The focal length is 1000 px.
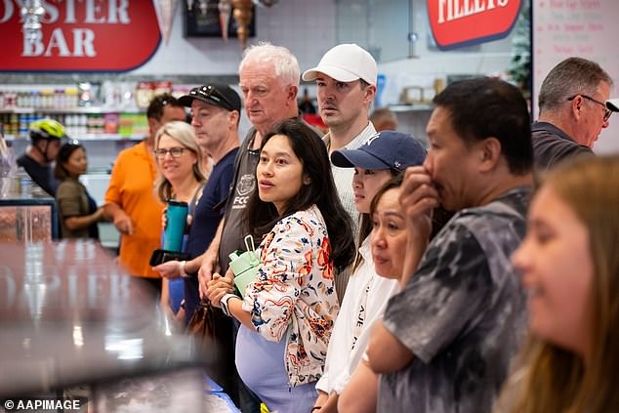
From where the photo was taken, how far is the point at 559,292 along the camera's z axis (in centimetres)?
130

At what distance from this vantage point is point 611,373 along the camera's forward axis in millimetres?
1332

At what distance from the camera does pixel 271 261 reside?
3268 mm

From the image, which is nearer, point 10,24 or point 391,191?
point 391,191

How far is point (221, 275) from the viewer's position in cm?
402

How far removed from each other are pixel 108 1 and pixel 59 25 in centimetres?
64

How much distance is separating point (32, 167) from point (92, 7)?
4.15 meters

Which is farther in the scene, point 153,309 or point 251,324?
point 251,324

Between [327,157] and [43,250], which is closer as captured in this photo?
[43,250]

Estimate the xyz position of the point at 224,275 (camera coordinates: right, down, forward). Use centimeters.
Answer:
(-35, 28, 405)

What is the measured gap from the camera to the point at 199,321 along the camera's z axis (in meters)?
4.11

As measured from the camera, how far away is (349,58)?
13.1 feet

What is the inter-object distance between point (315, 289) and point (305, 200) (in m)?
0.34

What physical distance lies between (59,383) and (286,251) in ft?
6.53

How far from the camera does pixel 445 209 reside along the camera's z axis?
2156 millimetres

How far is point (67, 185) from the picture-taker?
7375 millimetres

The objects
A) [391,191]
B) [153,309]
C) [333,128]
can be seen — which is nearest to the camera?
[153,309]

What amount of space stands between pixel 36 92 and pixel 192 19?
202cm

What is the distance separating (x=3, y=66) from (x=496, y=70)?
245 inches

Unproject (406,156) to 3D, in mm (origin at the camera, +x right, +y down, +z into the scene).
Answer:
(301, -154, 3098)

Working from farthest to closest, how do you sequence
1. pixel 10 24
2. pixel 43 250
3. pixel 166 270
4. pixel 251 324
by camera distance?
pixel 10 24
pixel 166 270
pixel 251 324
pixel 43 250

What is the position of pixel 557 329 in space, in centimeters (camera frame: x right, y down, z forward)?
(33, 16, 133)

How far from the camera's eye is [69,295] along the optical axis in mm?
1554
